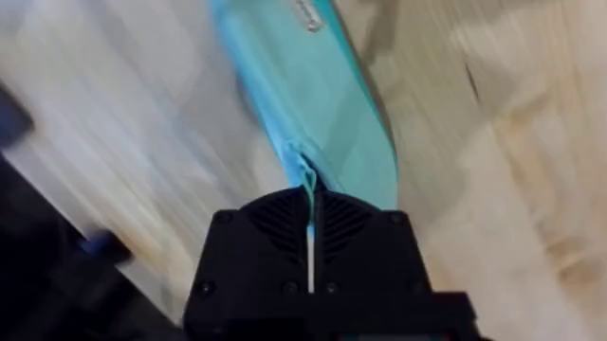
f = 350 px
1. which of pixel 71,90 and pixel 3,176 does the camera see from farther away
Pixel 3,176
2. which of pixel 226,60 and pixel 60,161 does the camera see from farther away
Pixel 60,161
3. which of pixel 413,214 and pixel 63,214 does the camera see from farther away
Pixel 63,214
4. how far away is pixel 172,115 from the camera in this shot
About 0.321 metres
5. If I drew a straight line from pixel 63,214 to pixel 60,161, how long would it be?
About 0.076 metres
